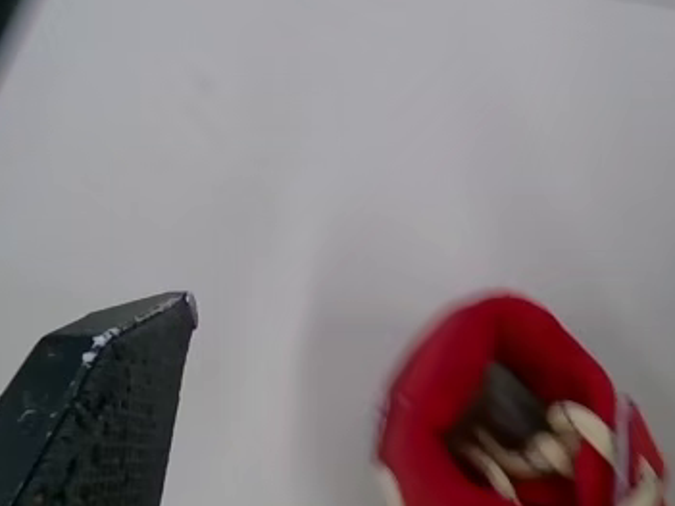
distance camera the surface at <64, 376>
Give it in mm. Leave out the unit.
70
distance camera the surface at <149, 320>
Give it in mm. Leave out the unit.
85
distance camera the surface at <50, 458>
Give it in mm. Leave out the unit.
63
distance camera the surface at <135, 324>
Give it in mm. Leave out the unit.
82
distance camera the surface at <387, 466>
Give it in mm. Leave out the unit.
181
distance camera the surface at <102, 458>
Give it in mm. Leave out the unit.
71
